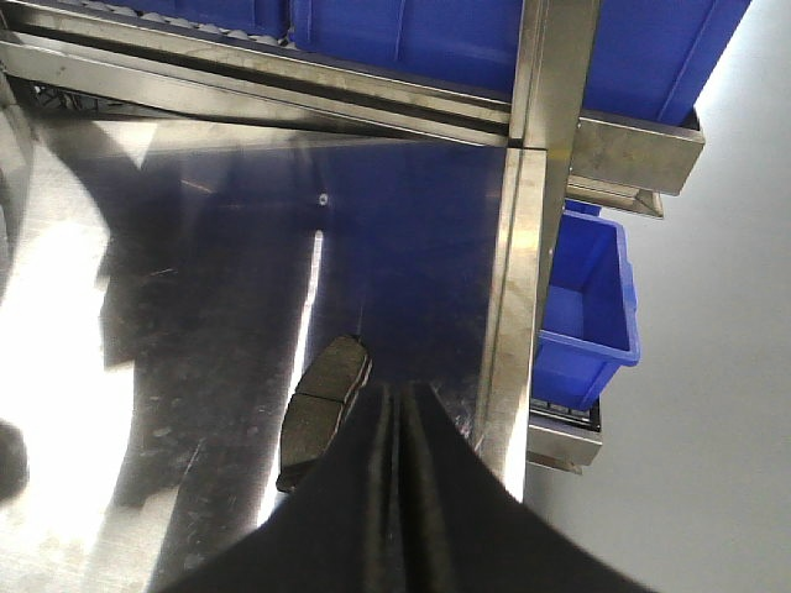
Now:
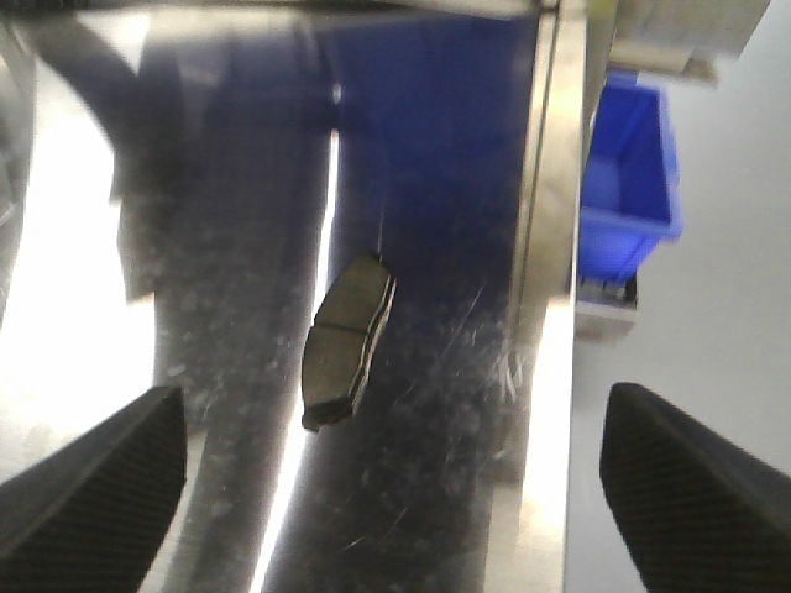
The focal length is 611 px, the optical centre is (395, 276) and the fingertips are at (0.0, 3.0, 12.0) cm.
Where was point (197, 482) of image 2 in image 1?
[170, 535]
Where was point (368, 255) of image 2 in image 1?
[349, 336]
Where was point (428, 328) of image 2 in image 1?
[399, 401]
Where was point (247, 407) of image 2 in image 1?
[226, 467]
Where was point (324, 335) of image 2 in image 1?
[304, 404]
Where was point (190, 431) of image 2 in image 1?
[169, 489]
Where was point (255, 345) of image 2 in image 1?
[238, 412]
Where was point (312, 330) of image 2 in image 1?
[293, 399]
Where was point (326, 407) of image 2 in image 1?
[302, 467]
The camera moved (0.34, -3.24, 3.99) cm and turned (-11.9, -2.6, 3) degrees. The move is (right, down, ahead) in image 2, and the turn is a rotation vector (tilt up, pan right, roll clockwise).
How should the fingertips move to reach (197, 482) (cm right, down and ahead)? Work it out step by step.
In image 1: (170, 535)
Lens distortion: small
With the camera's turn undone = (170, 535) rotated by (11.9, 2.6, -3) degrees = (224, 403)
Shift in y = 403 − 482 = -79 px
Pixels from centre = 403 − 276 = 127 px
Depth = (focal length × move down − pixels from centre × move ahead) / shift = (611 × (-3.24) − 127 × 3.99) / (-79) = (-1979.64 − 506.73) / (-79) = -2486.37 / (-79) = 31.5 cm
Right of the camera = (x − centre x) × depth / focal length = (197 − 395) × 31.5 / 611 = -10.2 cm
Down from the camera = (y − centre y) × depth / focal length = (482 − 276) × 31.5 / 611 = 10.6 cm
From the fingertips = (right, down, depth) − fingertips = (-10.2, 10.6, 31.5) − (0.0, 3.0, 12.0) = (-10.2, 7.6, 19.5) cm
Between the fingers? no
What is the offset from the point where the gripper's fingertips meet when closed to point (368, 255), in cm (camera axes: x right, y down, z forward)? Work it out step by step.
In image 1: (349, 336)
Lens distortion: small
With the camera's turn undone = (349, 336) rotated by (11.9, 2.6, -3) degrees = (377, 210)
Shift in y = 210 − 255 = -45 px
Pixels from centre = 210 − 276 = -66 px
Depth = (focal length × move down − pixels from centre × move ahead) / shift = (611 × (-3.24) − (-66) × 3.99) / (-45) = (-1979.64 − (-263.34)) / (-45) = -1716.3 / (-45) = 38.1 cm
Right of the camera = (x − centre x) × depth / focal length = (368 − 395) × 38.1 / 611 = -1.7 cm
Down from the camera = (y − centre y) × depth / focal length = (255 − 276) × 38.1 / 611 = -1.3 cm
From the fingertips = (right, down, depth) − fingertips = (-1.7, -1.3, 38.1) − (0.0, 3.0, 12.0) = (-1.7, -4.3, 26.1) cm
Between the fingers? no
